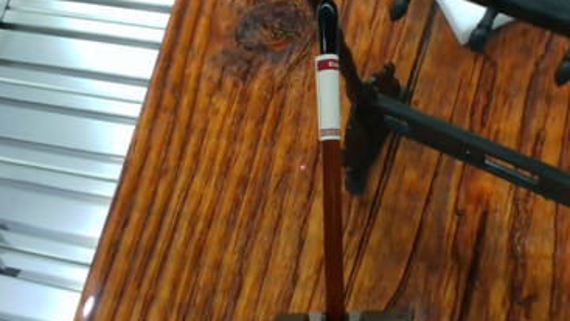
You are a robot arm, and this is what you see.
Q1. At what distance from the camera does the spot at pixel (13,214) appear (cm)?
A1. 69.4

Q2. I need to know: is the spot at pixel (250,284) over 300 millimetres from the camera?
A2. Yes.

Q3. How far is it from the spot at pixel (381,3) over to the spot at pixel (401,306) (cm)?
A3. 28.4

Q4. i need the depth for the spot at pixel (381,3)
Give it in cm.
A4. 66.3

